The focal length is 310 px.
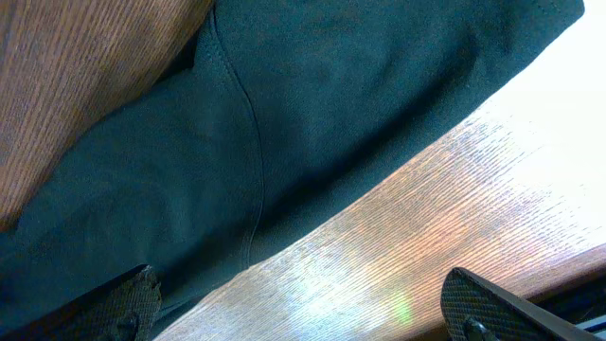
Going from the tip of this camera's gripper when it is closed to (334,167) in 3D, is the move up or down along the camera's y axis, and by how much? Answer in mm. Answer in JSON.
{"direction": "up", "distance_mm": 36}

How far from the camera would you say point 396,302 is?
8.37 inches

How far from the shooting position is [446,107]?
0.137 metres

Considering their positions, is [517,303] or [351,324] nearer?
[517,303]

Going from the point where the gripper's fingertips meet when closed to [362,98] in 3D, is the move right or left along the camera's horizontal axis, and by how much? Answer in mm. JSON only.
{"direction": "right", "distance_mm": 29}

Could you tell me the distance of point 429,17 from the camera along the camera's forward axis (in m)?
0.121

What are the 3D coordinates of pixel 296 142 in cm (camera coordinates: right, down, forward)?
(-0.2, -1.4, 15.8)

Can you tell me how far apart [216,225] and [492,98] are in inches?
6.50

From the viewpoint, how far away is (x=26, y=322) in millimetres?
277

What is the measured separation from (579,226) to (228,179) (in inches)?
7.57

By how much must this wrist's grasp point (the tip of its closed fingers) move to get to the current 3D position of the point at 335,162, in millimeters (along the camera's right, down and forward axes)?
(19, -38, 65)

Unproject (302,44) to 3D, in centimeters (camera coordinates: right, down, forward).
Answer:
(0.1, -5.4, 13.3)

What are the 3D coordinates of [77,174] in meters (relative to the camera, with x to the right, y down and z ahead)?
(-0.135, 0.003, 0.185)

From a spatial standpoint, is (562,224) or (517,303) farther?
(562,224)

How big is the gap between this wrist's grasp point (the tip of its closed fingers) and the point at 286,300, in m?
0.146

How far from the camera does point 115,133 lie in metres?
0.166

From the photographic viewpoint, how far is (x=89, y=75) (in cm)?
15.3

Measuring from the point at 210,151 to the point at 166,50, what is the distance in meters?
0.053

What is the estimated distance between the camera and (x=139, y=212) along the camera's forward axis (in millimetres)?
196

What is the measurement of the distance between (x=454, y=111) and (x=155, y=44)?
0.140 m

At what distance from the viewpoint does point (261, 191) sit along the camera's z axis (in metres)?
0.176

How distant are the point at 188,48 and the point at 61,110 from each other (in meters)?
0.086

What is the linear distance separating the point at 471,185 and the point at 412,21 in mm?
88

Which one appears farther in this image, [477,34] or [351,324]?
[351,324]

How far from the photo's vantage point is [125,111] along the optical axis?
0.521ft

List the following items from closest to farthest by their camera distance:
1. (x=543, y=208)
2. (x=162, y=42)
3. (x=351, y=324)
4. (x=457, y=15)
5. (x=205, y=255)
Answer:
(x=457, y=15) → (x=162, y=42) → (x=543, y=208) → (x=205, y=255) → (x=351, y=324)

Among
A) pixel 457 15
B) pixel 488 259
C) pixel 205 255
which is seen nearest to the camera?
pixel 457 15
